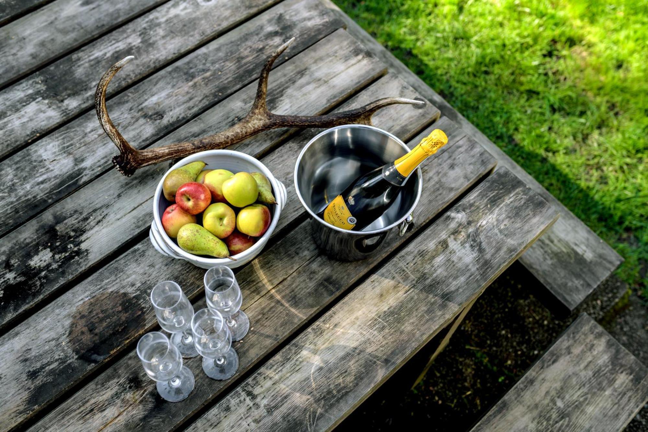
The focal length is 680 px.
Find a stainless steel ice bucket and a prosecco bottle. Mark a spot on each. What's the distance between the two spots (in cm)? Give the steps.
Stainless steel ice bucket: pixel (337, 174), depth ≈ 116.5 cm
Prosecco bottle: pixel (378, 187), depth ≈ 115.5 cm
Difference across the image ≈ 7.3 cm
Depth difference = 116.5 − 115.5 = 1.0 cm
Straight-line distance = √(difference across the image² + depth difference²) = √(7.3² + 1.0²) = 7.4 cm
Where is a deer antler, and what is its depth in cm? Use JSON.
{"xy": [229, 134], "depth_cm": 123.4}
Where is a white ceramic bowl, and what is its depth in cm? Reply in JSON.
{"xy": [234, 167], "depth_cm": 113.5}
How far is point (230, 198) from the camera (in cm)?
105.2
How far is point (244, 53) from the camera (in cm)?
135.4
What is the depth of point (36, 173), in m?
1.207
